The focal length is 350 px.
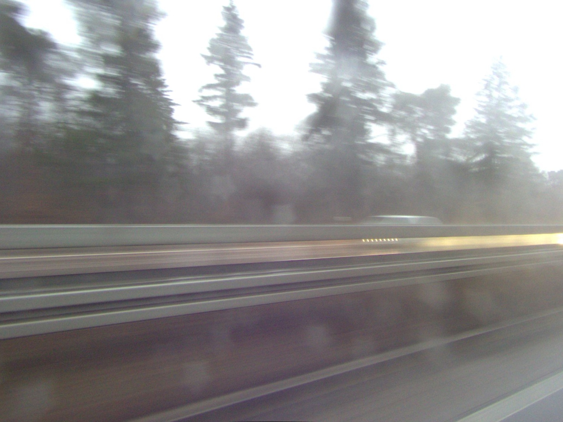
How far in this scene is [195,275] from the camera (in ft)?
12.5

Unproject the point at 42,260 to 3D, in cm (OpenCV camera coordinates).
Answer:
(-199, 40, 283)

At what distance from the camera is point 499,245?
7.06 m

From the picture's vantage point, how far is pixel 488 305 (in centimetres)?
467

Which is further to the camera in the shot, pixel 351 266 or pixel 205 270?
pixel 351 266

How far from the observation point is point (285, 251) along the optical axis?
424 cm

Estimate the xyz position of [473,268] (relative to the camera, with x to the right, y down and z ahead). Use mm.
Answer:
(3169, 914, 5780)

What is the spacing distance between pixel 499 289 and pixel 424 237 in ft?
3.96

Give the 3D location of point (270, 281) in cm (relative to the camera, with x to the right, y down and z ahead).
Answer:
(-12, 73, 372)

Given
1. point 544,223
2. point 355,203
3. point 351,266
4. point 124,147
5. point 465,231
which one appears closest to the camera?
point 351,266

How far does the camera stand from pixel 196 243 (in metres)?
3.52

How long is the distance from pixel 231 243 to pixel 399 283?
251cm

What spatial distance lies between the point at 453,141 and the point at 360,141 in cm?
1438

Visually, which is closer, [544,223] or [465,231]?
[465,231]

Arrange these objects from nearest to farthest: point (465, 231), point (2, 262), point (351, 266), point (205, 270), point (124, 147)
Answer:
point (2, 262) < point (205, 270) < point (351, 266) < point (465, 231) < point (124, 147)

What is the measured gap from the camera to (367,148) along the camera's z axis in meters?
37.6

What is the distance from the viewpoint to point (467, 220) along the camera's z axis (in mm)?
6426

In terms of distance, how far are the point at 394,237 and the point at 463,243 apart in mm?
1996

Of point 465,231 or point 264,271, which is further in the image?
point 465,231

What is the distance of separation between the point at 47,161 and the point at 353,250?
2431 cm

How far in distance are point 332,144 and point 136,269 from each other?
34.4 meters

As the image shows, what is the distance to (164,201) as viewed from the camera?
31.9 m

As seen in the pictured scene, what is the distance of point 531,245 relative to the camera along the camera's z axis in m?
7.76
